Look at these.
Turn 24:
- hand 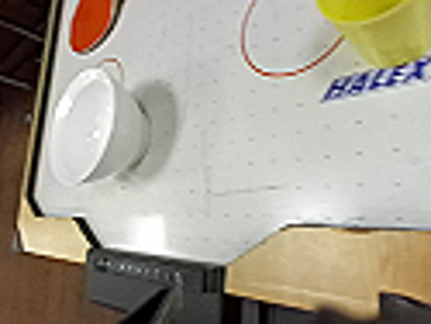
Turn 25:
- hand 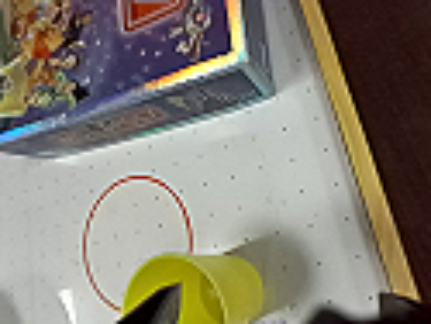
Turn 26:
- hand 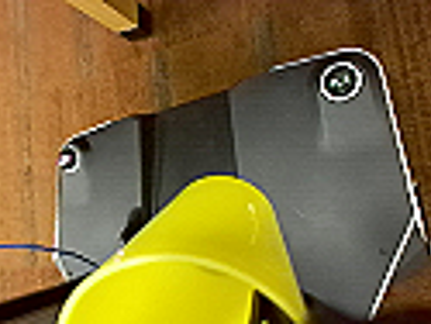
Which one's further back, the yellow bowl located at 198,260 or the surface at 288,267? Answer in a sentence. Depth comparison of the yellow bowl located at 198,260 and the surface at 288,267: the farther is the surface at 288,267.
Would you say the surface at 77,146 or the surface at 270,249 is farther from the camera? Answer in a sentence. Between the surface at 77,146 and the surface at 270,249, the object deeper in the scene is the surface at 77,146.
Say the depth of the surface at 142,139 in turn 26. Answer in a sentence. As far as I can tell, the surface at 142,139 in turn 26 is 23.6 inches from the camera.
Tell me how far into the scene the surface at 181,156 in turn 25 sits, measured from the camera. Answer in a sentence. The surface at 181,156 in turn 25 is at a depth of 11.1 inches.
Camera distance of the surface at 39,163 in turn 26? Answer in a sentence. The range from the camera to the surface at 39,163 in turn 26 is 45.7 inches.
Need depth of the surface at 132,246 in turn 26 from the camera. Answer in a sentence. The surface at 132,246 in turn 26 appears at a camera distance of 4.5 inches.
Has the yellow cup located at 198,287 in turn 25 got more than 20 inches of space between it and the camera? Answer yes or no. no
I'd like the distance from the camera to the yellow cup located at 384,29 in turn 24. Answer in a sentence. As far as I can tell, the yellow cup located at 384,29 in turn 24 is 7.2 inches from the camera.
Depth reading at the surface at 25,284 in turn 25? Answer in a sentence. The surface at 25,284 in turn 25 sits 14.0 inches from the camera.
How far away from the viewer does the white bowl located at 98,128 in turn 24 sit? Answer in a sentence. Relative to the camera, the white bowl located at 98,128 in turn 24 sits at a depth of 17.6 inches.
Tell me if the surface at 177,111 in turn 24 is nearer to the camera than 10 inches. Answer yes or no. no
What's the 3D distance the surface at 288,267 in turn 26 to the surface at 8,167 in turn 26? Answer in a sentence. The segment joining the surface at 288,267 in turn 26 and the surface at 8,167 in turn 26 has a length of 55.0 inches.
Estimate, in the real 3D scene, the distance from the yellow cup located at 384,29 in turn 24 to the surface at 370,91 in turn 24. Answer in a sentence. Between the yellow cup located at 384,29 in turn 24 and the surface at 370,91 in turn 24, the distance is 2.7 inches.
